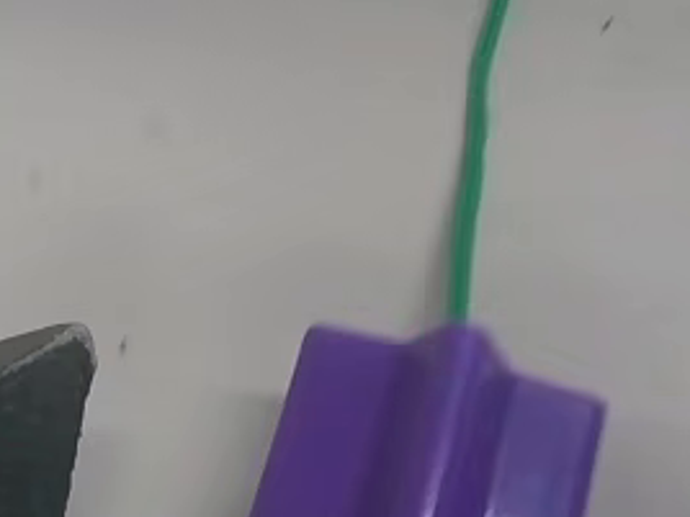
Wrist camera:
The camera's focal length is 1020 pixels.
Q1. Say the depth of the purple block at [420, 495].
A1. 9.2 centimetres.

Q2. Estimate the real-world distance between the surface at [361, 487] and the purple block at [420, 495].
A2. 0.7 centimetres.

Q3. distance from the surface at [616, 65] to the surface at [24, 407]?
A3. 9.7 centimetres.

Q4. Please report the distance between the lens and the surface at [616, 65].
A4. 14.4 centimetres.

